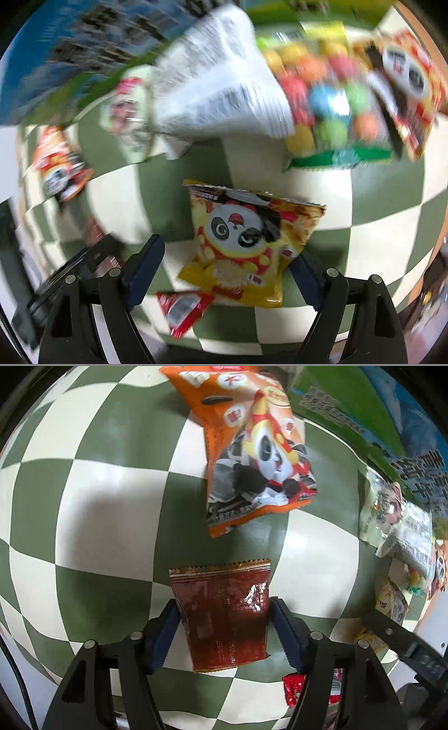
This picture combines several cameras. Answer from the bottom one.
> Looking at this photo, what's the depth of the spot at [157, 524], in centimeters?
The depth is 10 centimeters.
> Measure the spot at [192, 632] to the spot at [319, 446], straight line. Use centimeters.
I get 17 centimeters.
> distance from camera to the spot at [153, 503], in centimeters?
Approximately 10 centimeters.
